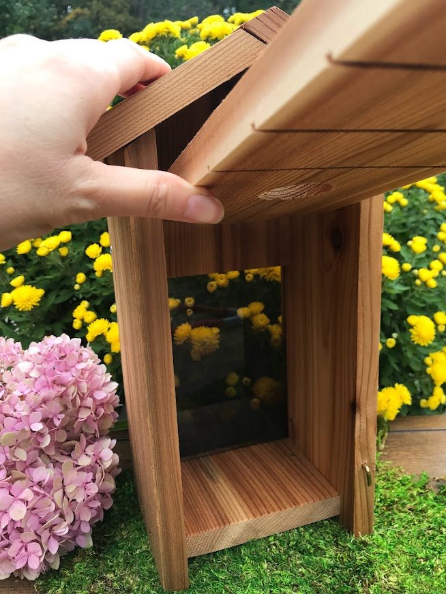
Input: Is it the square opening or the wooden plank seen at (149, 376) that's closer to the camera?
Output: the wooden plank
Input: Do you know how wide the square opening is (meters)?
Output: roughly 0.083 m
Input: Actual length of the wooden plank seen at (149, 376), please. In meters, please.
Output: roughly 0.261 m
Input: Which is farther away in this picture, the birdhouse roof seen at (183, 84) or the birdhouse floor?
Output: the birdhouse floor
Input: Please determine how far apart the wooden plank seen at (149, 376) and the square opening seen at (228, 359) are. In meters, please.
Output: roughly 0.133 m
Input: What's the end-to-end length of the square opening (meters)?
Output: roughly 0.133 m
